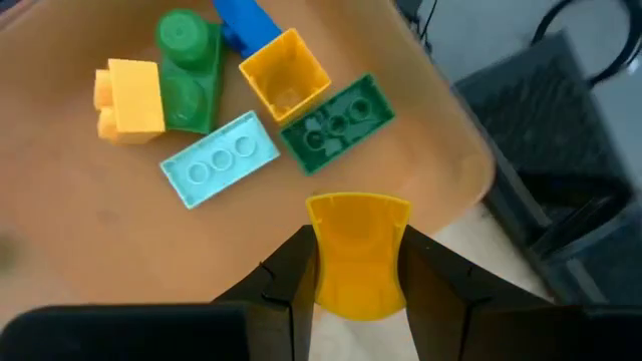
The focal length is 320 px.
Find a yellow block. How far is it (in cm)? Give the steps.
Pixel: (359, 220)
Opposite edges: (358, 193), (358, 320)
Span in pixels = 320 - 193 = 127 px
True span ≈ 3.6 cm
Distance from the camera = focal length × true span / span in pixels = 320 × 3.6 / 127 = 9.1 cm
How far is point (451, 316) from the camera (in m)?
0.064
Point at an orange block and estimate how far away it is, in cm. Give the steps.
Pixel: (127, 103)
Opposite edges: (94, 105), (160, 97)
Span in pixels = √((160 - 94)² + (105 - 97)²) = 66 px
True span ≈ 3.2 cm
Distance from the camera = focal length × true span / span in pixels = 320 × 3.2 / 66 = 15.5 cm
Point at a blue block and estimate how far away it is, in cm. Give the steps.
Pixel: (235, 150)
Opposite edges: (174, 187), (265, 132)
Span in pixels = √((265 - 174)² + (187 - 132)²) = 106 px
True span ≈ 6.2 cm
Distance from the camera = focal length × true span / span in pixels = 320 × 6.2 / 106 = 18.7 cm
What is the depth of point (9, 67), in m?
0.151
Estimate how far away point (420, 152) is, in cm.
21.3
